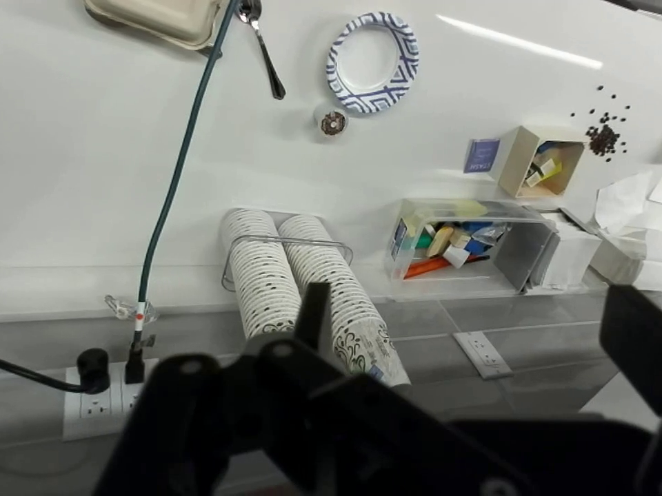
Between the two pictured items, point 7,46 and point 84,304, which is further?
point 84,304

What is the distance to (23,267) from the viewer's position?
32.65 inches

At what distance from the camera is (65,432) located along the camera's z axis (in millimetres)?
641

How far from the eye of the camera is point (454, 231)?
42.46 inches

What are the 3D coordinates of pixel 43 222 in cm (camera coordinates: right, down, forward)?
(-42.9, -3.8, 79.4)

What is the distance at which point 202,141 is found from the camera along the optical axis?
805 millimetres

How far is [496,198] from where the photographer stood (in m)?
1.102

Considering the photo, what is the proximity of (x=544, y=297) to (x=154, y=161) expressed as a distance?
93.1cm

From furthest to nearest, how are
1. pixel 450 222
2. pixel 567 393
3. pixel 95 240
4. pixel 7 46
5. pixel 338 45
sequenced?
pixel 450 222
pixel 567 393
pixel 95 240
pixel 338 45
pixel 7 46

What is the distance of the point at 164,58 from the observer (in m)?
0.703

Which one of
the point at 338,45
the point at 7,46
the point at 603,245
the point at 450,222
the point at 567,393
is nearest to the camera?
the point at 7,46

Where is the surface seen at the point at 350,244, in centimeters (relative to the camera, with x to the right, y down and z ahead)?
(4.2, -0.6, 104.6)

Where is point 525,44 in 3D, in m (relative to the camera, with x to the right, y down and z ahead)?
(0.346, -0.363, 0.879)

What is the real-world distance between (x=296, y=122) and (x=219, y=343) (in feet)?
1.239

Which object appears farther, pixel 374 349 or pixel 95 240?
pixel 95 240

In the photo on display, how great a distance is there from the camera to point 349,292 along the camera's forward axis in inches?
30.30

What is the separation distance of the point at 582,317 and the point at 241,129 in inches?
35.65

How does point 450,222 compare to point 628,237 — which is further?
point 628,237

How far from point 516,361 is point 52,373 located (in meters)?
0.788

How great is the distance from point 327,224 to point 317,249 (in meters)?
0.125

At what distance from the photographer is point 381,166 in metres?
0.947

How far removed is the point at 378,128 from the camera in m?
0.892

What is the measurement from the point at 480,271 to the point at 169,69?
0.826 meters
